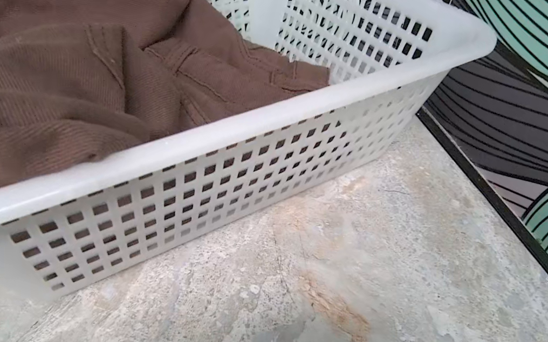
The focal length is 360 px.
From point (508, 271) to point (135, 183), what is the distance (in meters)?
0.248

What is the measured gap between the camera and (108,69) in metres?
0.179

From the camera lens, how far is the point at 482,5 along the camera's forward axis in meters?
0.406

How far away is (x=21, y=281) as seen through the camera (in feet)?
0.521

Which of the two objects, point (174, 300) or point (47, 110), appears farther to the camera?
point (174, 300)

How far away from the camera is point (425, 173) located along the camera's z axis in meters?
0.320

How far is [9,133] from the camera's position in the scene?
0.115 metres

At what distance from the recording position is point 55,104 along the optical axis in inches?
5.15

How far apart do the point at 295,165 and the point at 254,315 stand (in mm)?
88

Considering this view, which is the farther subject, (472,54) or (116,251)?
(472,54)

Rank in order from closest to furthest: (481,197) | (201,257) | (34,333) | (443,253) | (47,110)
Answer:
(47,110), (34,333), (201,257), (443,253), (481,197)

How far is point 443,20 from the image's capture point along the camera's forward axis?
27.5 centimetres

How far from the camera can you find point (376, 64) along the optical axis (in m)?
0.317

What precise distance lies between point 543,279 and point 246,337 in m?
0.205

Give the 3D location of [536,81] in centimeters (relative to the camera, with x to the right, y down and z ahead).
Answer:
(22.3, -7.0, 34.9)

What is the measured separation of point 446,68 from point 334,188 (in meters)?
0.107

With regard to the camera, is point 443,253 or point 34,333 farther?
point 443,253

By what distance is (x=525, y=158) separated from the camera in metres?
0.356

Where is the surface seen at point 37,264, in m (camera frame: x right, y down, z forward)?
(-0.111, 0.041, 0.156)

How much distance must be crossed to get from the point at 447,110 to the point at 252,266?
32.0cm

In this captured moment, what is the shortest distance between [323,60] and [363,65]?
42mm

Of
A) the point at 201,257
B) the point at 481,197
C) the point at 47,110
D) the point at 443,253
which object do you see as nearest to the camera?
the point at 47,110

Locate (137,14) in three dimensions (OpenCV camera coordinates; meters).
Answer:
(-0.106, -0.111, 0.279)
